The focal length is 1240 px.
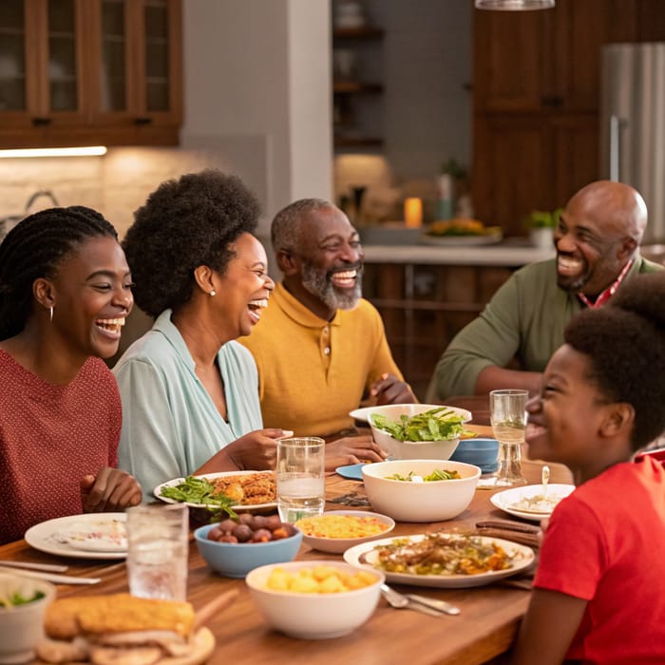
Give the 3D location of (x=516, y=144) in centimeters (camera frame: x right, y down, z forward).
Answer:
(121, -124, 820)

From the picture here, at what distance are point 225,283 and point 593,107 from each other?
18.2 ft

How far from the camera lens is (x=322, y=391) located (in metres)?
3.47

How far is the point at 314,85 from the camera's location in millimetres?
6000

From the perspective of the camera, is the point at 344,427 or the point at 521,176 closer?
the point at 344,427

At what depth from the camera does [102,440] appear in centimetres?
246

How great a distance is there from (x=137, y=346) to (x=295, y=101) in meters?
3.42

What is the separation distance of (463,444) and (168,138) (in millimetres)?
3880

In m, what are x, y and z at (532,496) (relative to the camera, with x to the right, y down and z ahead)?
(0.37, 0.31, 2.32)

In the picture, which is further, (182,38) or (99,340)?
(182,38)

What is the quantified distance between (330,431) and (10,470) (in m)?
1.32

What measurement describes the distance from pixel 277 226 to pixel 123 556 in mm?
1799

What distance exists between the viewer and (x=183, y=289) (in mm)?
2848

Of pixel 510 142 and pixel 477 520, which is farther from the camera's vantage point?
pixel 510 142

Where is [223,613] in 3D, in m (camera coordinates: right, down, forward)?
(-0.15, 0.39, 1.74)

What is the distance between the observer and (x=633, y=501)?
1751 mm

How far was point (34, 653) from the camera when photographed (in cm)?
153

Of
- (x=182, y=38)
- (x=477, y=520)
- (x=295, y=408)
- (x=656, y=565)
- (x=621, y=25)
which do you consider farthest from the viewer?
(x=621, y=25)

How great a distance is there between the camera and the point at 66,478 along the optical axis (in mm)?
2361

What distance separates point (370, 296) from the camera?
22.7 feet

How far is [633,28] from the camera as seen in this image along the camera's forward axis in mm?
7730

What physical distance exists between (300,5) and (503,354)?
267 cm

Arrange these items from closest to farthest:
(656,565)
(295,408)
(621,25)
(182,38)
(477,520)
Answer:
(656,565) < (477,520) < (295,408) < (182,38) < (621,25)
